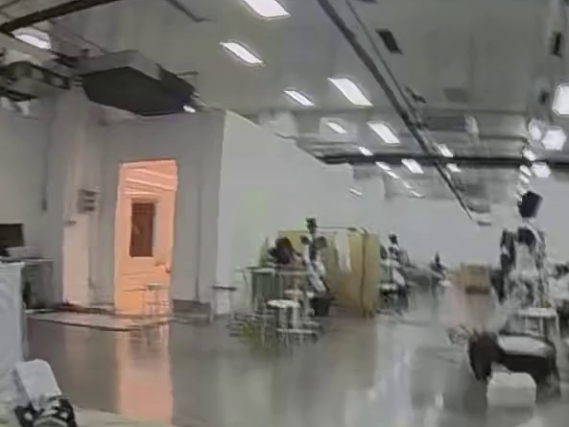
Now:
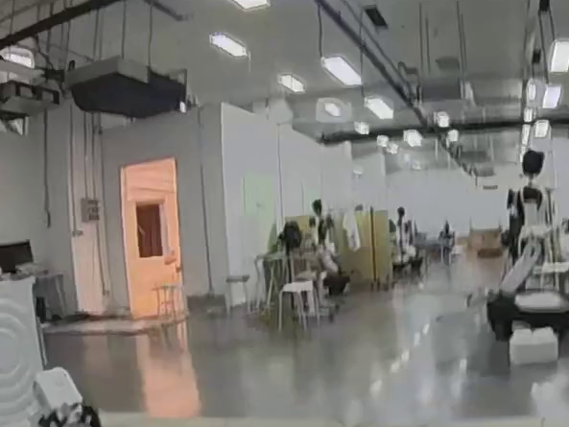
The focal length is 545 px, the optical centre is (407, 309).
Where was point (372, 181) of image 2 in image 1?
[370, 205]
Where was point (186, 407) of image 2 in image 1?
[161, 412]
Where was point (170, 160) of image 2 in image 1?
[171, 161]
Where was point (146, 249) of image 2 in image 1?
[137, 247]
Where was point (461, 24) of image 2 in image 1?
[472, 57]
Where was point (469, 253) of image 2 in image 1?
[457, 288]
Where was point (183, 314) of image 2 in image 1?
[167, 317]
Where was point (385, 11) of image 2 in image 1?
[399, 36]
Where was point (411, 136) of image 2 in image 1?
[410, 164]
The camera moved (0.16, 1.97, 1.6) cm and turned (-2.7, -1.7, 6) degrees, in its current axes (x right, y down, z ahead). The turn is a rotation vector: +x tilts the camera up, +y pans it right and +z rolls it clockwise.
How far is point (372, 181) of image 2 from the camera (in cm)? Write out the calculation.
Match in image 1: (370, 205)
Lens distortion: small
With the camera's turn undone = (370, 205) rotated by (2.7, 1.7, -6) degrees = (374, 182)
Shift in x = 374 - 372 = 2 px, too small to triangulate
Depth ≈ 785.0 cm
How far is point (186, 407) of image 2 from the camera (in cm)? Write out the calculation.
Match in image 1: (161, 412)
Lens distortion: too large to triangulate
Depth ≈ 318.2 cm
